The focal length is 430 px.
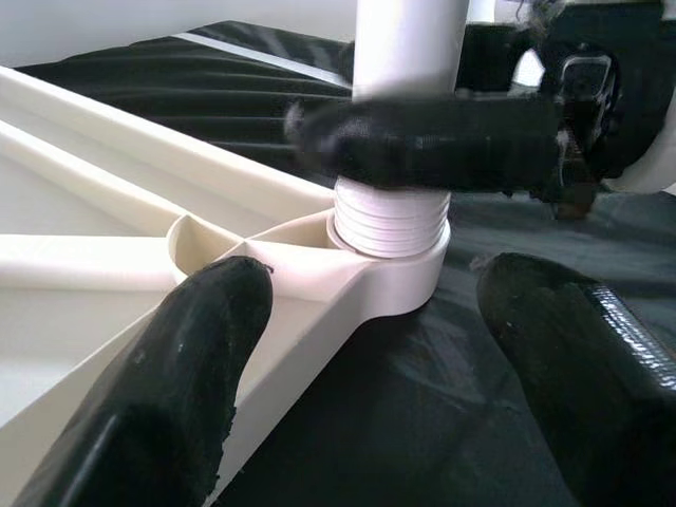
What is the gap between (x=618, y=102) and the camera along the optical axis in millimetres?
110

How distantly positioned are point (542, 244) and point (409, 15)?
0.164 meters

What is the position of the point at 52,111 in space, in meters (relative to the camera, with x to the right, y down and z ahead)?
(-0.220, -0.114, 0.318)

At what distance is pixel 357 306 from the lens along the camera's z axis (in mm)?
188

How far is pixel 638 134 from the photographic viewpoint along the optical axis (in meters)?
0.114

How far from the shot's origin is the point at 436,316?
0.199 meters

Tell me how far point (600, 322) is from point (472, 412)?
0.366 ft

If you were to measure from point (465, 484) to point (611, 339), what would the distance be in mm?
103

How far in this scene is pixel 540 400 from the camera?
0.076m

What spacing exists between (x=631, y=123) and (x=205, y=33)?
54.6cm

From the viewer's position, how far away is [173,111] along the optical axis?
350 mm

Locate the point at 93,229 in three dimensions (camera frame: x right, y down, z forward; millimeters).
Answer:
(-132, -16, 225)

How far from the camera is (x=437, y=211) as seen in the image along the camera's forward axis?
6.87 inches

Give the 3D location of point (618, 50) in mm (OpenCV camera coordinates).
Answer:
(72, -54, 106)

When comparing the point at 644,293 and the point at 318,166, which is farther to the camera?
the point at 644,293

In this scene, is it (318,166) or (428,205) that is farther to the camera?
(428,205)

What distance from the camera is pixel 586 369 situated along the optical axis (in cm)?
6.4

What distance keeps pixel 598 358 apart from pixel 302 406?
0.124m

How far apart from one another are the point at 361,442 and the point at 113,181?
198mm

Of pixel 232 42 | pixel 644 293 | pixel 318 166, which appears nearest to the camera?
pixel 318 166

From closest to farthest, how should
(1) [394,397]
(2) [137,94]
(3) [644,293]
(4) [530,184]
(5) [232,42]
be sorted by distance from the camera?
1. (4) [530,184]
2. (1) [394,397]
3. (3) [644,293]
4. (2) [137,94]
5. (5) [232,42]

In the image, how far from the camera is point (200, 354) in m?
0.064

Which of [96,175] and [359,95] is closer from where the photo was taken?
[359,95]
